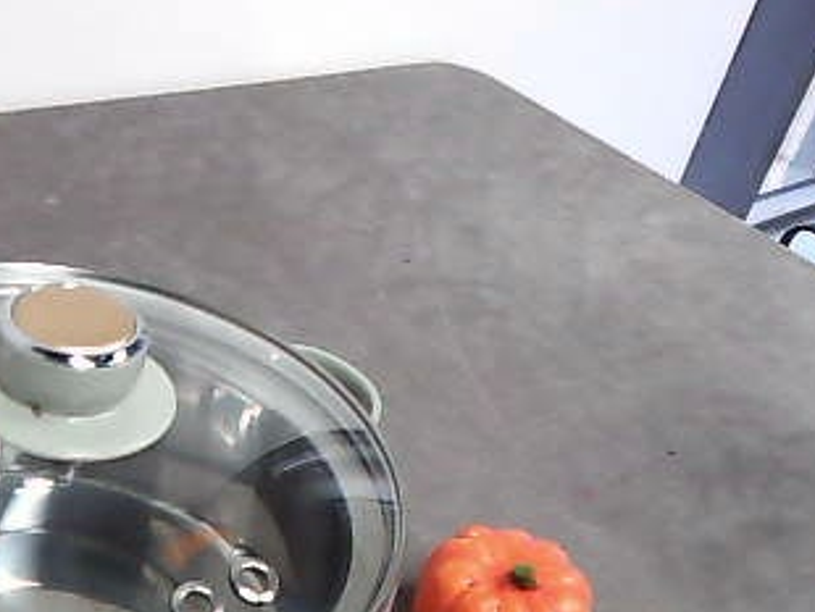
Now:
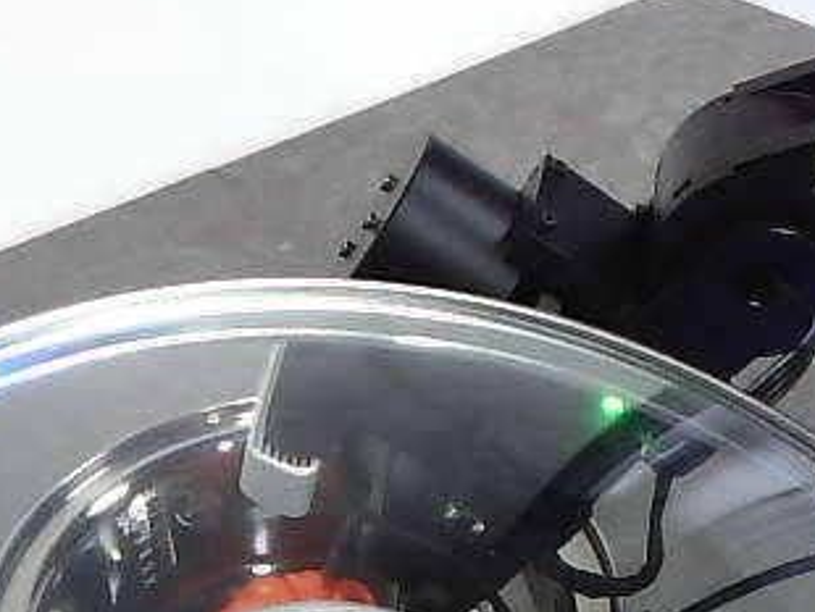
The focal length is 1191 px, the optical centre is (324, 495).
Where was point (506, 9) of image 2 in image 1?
[295, 37]
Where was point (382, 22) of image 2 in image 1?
[176, 13]
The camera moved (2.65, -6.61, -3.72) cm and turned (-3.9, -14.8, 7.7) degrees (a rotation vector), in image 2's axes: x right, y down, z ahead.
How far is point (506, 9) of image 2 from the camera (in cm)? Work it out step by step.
Same point in image 1: (295, 37)
Lens distortion: small
With the camera's turn undone = (295, 37) rotated by (3.9, 14.8, -7.7) degrees = (540, -83)
Shift in y = -83 - 9 = -92 px
Pixels from centre = -83 - 495 = -578 px
Depth = (focal length * move down - pixels from centre * move ahead) / shift = (1191 * (-6.61) - (-578) * (-3.72)) / (-92) = (-7872.51 - 2150.16) / (-92) = -10022.67 / (-92) = 108.9 cm
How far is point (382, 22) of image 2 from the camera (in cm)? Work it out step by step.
Same point in image 1: (176, 13)
Lens distortion: small
With the camera's turn undone = (176, 13) rotated by (3.9, 14.8, -7.7) degrees = (414, -77)
Shift in y = -77 - 22 = -99 px
Pixels from centre = -77 - 495 = -572 px
Depth = (focal length * move down - pixels from centre * move ahead) / shift = (1191 * (-6.61) - (-572) * (-3.72)) / (-99) = (-7872.51 - 2127.84) / (-99) = -10000.35 / (-99) = 101.0 cm
